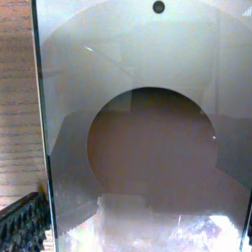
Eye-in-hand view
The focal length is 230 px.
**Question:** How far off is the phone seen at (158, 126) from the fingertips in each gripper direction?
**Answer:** In the tool frame, the phone seen at (158, 126) is offset from the fingertips by 0.1 in right, 1.5 in up and 0.0 in back.

